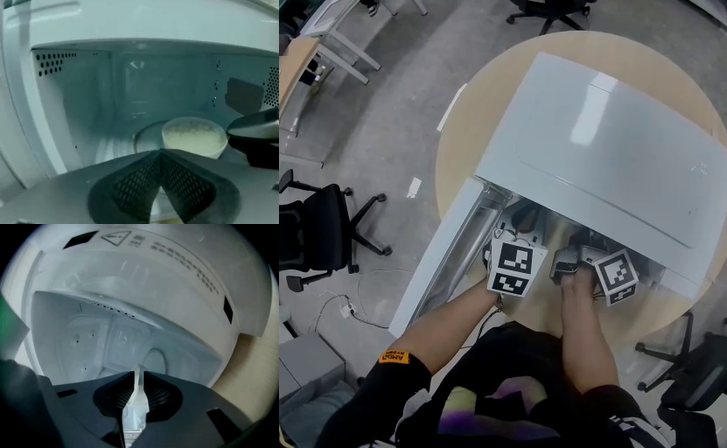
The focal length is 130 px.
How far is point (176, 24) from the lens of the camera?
0.176 ft

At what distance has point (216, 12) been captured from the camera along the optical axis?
0.048 metres

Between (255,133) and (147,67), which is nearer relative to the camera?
(255,133)

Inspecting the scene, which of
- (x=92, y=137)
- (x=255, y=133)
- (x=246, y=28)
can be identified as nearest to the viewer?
(x=246, y=28)

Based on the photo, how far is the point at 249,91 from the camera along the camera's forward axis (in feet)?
0.647

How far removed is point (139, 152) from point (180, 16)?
219 mm

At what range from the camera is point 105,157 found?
21.7 centimetres

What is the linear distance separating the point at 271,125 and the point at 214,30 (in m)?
0.115

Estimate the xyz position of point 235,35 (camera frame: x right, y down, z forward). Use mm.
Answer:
(57, -45, 54)

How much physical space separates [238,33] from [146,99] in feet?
0.993

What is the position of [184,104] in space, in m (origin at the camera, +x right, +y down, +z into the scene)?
(0.133, -0.021, 0.364)

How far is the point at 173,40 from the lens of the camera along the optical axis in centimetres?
5.9

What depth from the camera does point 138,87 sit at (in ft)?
1.120

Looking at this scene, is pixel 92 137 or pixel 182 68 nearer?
pixel 92 137

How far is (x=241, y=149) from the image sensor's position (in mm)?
138

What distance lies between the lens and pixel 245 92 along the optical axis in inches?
8.17

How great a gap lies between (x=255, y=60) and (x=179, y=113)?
0.232 m

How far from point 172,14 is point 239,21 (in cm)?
4.4

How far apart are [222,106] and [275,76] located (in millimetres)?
169

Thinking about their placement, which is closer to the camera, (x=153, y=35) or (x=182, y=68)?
(x=153, y=35)

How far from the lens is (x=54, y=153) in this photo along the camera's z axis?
95 mm

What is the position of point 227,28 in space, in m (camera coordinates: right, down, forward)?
(0.051, -0.047, 0.052)

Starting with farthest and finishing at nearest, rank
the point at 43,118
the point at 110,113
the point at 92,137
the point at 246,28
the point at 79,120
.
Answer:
1. the point at 110,113
2. the point at 92,137
3. the point at 79,120
4. the point at 43,118
5. the point at 246,28
